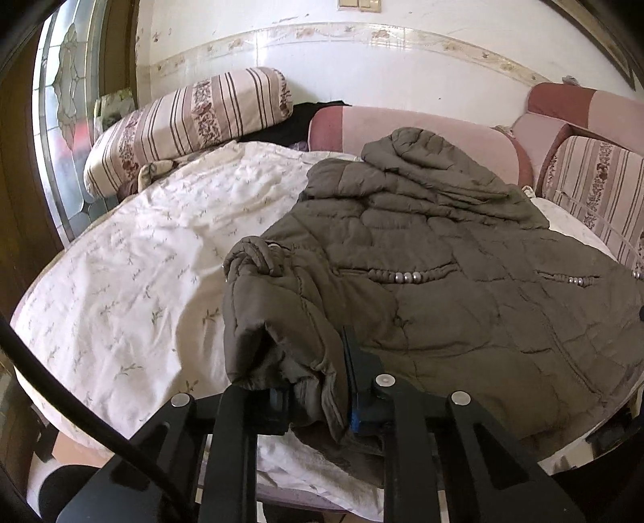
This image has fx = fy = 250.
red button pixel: Not in frame.
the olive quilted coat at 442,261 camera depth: 23.4cm.
